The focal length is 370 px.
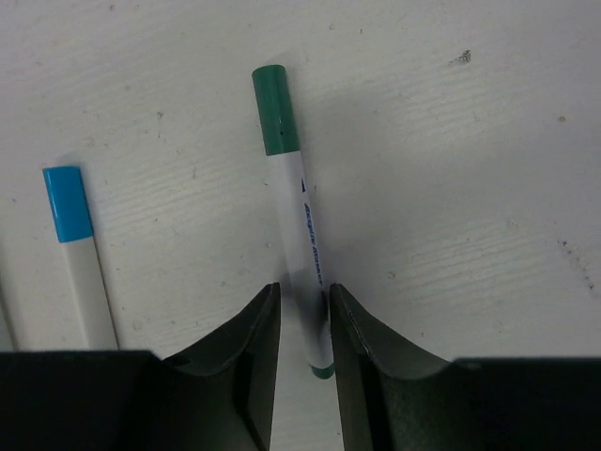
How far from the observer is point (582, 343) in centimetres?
14.8

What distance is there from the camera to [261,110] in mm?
132

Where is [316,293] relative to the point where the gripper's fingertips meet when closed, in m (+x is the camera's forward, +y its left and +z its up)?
(-0.003, -0.005, -0.007)

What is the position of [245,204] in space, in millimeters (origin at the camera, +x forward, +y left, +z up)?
(148, 25, 11)

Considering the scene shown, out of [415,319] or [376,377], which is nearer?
[376,377]

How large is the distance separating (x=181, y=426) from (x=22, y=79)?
0.17 m

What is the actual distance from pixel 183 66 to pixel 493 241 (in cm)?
13.6

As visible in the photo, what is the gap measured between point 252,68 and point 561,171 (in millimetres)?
120

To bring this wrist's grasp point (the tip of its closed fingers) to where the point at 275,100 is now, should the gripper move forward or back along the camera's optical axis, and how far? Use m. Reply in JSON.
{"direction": "back", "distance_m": 0.020}

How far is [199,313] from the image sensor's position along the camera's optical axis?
16.1cm

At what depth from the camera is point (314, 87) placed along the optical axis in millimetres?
135

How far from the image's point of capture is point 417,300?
151 mm

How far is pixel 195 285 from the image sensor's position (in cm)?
15.8

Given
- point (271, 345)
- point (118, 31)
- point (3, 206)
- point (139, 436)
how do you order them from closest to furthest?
1. point (139, 436)
2. point (271, 345)
3. point (118, 31)
4. point (3, 206)

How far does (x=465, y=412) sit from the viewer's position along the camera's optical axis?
1.31 inches

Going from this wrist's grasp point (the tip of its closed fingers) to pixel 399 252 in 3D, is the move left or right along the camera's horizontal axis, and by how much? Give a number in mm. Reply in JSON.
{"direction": "right", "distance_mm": 38}

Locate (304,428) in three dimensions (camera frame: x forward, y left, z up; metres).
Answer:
(0.170, 0.002, -0.092)

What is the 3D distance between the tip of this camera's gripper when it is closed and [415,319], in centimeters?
5.0

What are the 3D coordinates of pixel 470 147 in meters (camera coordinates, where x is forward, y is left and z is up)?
(0.135, -0.060, 0.031)

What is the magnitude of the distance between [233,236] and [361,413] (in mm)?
97

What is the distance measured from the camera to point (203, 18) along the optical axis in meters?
0.13

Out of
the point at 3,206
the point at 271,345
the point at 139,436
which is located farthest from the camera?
the point at 3,206

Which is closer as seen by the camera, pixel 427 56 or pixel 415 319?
pixel 427 56

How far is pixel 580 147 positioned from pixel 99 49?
0.18 m

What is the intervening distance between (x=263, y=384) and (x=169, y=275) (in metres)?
0.09

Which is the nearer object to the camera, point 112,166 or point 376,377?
point 376,377

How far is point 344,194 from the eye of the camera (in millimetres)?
143
